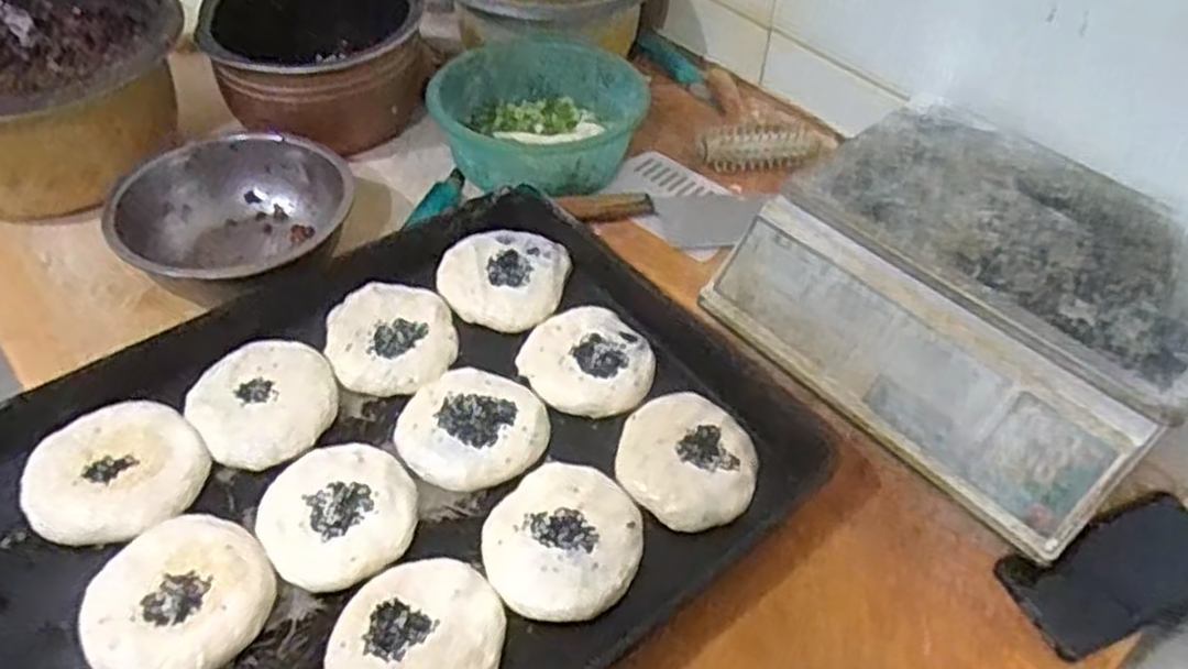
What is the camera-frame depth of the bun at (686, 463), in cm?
63.8
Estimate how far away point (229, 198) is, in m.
0.725
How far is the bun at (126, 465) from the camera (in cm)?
60.5
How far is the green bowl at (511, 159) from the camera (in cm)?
88.0
